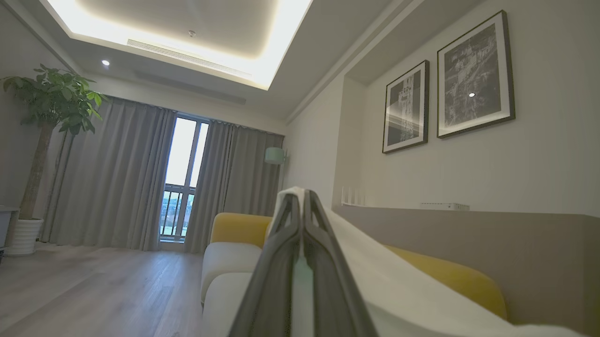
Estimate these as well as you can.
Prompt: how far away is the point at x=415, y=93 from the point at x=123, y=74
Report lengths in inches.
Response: approximately 147.4 in

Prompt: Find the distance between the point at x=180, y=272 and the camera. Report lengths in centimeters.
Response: approximately 240.9 cm

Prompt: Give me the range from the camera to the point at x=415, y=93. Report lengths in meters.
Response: approximately 1.640 m

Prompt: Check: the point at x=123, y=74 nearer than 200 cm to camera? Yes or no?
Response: no

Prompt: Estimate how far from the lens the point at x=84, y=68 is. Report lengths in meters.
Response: approximately 3.031 m

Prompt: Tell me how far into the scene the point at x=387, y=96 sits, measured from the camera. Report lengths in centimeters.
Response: approximately 192.9 cm

